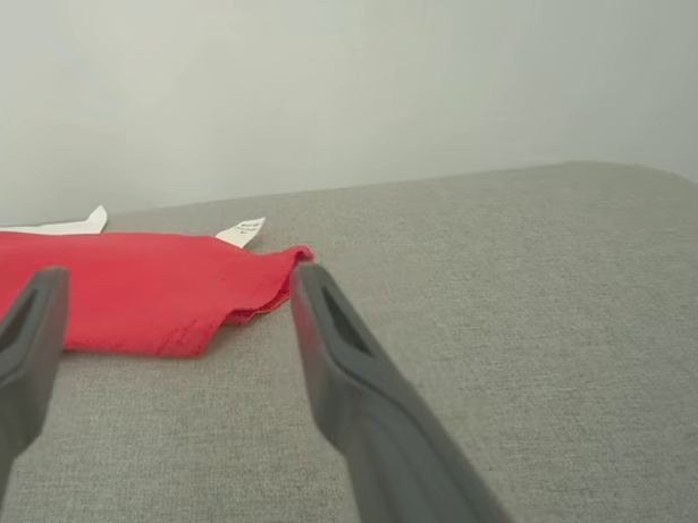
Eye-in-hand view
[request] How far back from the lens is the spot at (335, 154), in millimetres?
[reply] 656
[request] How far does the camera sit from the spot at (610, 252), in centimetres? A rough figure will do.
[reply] 40
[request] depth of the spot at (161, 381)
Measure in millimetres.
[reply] 272
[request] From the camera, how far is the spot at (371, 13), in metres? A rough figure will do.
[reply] 0.60
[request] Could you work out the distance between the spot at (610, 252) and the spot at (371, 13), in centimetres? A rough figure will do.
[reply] 35
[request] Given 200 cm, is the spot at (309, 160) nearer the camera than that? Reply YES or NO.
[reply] YES.
